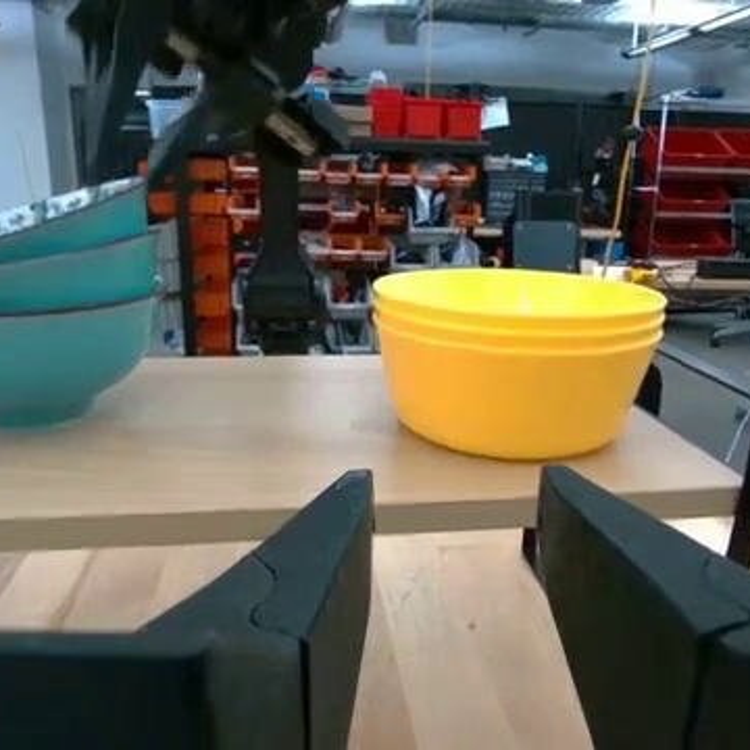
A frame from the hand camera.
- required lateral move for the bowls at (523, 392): right
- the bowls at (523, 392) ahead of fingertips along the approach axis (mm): 134
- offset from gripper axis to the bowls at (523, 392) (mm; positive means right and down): (40, 36)
